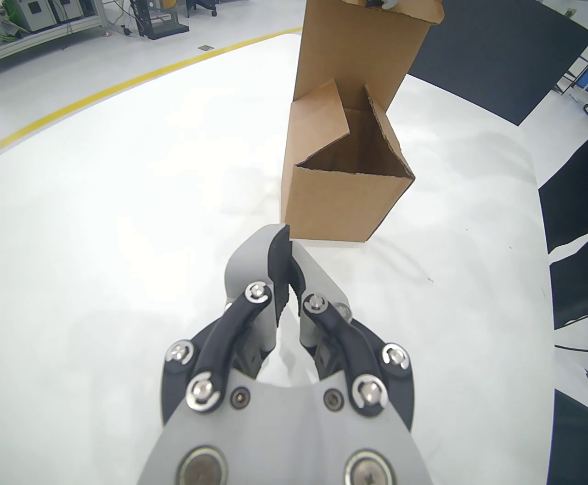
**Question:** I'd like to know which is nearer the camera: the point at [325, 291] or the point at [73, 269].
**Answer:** The point at [325, 291]

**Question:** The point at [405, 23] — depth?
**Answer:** 126 millimeters

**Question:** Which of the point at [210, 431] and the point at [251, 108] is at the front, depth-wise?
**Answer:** The point at [210, 431]

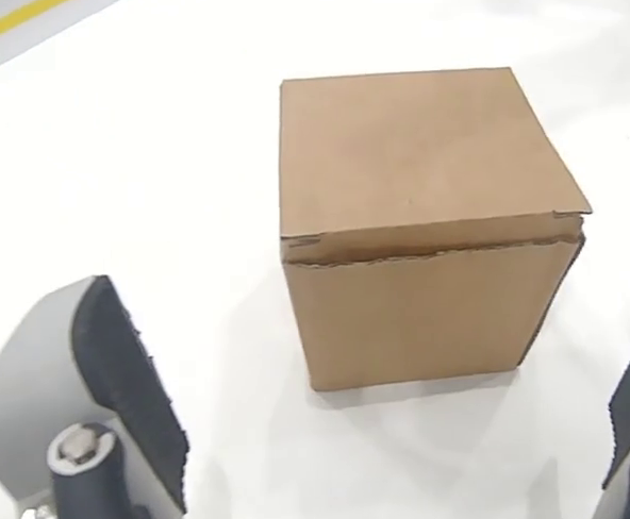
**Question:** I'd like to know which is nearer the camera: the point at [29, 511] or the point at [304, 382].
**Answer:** The point at [29, 511]

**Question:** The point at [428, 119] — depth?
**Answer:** 161 millimeters

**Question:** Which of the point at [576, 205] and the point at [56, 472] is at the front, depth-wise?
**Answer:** The point at [56, 472]

